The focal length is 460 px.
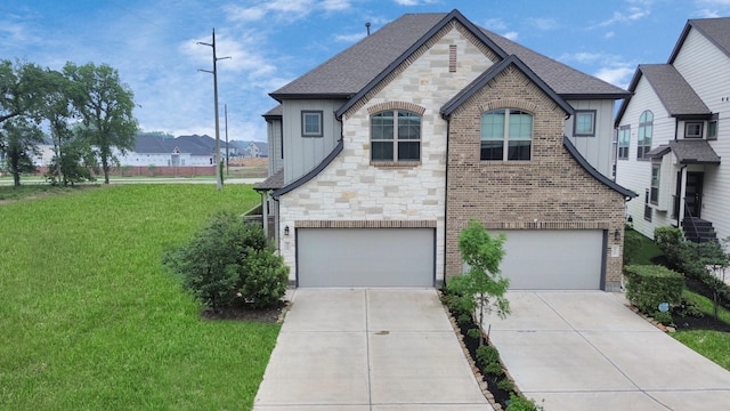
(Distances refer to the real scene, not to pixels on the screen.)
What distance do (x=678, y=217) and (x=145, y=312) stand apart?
794 inches

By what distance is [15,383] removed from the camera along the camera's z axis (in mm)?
7777

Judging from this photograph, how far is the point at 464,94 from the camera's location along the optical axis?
12672 millimetres

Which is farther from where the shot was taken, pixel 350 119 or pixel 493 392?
pixel 350 119

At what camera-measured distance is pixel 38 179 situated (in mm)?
56156

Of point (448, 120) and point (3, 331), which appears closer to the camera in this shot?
point (3, 331)

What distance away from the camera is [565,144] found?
42.6 feet

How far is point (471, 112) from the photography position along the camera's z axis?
12.8 metres

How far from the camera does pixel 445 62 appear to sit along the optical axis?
1322 centimetres

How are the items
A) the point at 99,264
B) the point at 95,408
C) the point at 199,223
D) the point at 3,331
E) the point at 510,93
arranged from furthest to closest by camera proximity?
1. the point at 199,223
2. the point at 99,264
3. the point at 510,93
4. the point at 3,331
5. the point at 95,408

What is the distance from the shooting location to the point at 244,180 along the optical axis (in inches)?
1999

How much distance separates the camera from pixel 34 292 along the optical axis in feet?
41.2

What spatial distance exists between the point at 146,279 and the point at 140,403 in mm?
7392

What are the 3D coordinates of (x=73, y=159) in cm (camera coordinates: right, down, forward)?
(-2562, -406, 4019)

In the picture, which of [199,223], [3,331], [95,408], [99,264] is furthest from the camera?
[199,223]

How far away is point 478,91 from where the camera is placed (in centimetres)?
1270

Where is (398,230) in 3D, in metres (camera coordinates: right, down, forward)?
(1.01, 0.73, 13.67)

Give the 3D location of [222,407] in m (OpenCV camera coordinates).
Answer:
(-2.21, 3.14, 7.12)

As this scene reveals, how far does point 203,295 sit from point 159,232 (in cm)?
1067

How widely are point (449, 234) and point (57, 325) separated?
10109 millimetres

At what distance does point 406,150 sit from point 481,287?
577 cm

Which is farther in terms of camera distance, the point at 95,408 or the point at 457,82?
the point at 457,82

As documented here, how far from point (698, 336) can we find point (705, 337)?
0.12 metres
